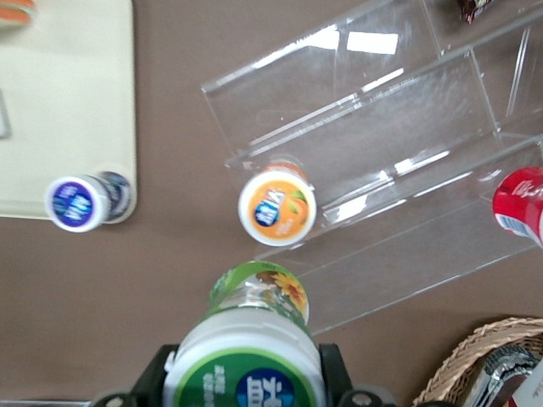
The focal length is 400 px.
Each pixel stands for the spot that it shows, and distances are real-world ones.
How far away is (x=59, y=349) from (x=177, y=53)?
398 mm

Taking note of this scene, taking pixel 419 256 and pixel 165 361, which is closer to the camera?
pixel 165 361

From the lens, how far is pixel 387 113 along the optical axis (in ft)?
1.422

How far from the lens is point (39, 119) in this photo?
18.13 inches

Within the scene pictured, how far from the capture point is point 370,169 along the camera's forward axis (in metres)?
0.444

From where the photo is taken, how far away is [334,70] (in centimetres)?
43.0

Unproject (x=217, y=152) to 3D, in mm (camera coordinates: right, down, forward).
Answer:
(-61, -57, 454)

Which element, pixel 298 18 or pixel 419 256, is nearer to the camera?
pixel 298 18

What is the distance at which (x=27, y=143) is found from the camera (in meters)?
0.466

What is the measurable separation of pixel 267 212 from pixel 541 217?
0.565 ft

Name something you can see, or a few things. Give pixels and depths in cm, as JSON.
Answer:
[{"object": "green gum", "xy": [248, 392], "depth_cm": 12.6}]

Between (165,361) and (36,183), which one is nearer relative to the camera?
(165,361)

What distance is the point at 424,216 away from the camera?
1.464 ft

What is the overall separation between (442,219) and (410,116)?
0.394 ft

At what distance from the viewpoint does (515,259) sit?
45.1 cm

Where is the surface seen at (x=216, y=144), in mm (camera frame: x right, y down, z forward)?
(-61, -65, 453)

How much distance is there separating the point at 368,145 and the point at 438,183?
0.292 feet

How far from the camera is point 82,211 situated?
0.388 meters
